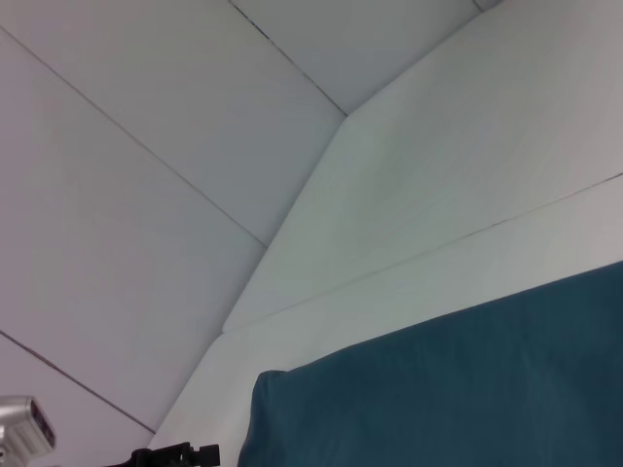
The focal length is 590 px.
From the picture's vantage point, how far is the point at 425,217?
674 millimetres

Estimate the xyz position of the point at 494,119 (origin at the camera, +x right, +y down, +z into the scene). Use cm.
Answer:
(21.2, -14.1, 71.0)

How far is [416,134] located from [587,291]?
0.548 m

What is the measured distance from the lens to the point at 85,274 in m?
0.982

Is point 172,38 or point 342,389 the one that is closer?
point 342,389

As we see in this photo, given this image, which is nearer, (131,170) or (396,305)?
(396,305)

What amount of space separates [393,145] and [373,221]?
0.679 ft

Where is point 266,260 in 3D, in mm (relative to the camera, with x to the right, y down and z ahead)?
(-97, 45, 1125)

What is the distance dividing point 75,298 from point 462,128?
2.160ft

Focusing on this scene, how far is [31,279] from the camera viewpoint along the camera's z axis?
936mm

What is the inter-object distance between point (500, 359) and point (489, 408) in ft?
0.124

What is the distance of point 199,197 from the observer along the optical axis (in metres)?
1.133

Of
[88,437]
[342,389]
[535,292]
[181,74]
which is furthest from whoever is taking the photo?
[181,74]

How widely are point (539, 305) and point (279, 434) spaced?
30.4cm

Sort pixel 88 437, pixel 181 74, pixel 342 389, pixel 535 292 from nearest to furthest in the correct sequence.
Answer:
pixel 535 292 < pixel 342 389 < pixel 88 437 < pixel 181 74

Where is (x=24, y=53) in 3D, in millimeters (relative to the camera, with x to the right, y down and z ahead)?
(-499, -313, 1018)

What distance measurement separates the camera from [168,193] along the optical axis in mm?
1101

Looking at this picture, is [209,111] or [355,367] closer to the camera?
[355,367]

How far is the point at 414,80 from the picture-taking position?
3.690 ft

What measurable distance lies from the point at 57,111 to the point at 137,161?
153 mm

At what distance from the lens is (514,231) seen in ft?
1.680

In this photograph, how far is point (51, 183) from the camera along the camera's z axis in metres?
0.989

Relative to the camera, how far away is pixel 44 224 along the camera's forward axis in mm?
967
